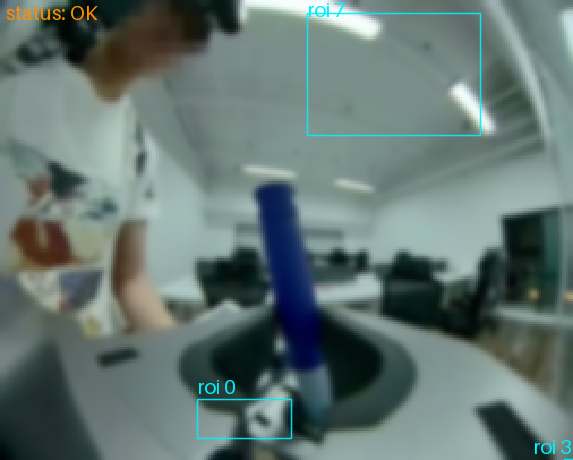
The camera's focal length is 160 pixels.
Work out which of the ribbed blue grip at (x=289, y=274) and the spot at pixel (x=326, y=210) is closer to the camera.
The ribbed blue grip at (x=289, y=274).
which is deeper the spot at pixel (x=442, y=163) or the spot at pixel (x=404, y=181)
The spot at pixel (x=404, y=181).
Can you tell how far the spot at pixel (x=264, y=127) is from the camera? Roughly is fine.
10 feet.
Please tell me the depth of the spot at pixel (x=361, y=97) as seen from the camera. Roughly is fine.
7 feet.
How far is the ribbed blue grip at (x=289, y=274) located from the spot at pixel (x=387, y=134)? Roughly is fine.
13 feet.
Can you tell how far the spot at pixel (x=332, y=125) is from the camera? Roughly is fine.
10 feet.
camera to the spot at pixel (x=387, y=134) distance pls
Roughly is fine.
9 feet.
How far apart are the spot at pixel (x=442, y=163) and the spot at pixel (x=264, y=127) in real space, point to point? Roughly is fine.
14 feet.
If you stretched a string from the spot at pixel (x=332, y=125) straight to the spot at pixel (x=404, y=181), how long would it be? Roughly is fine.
9 feet.
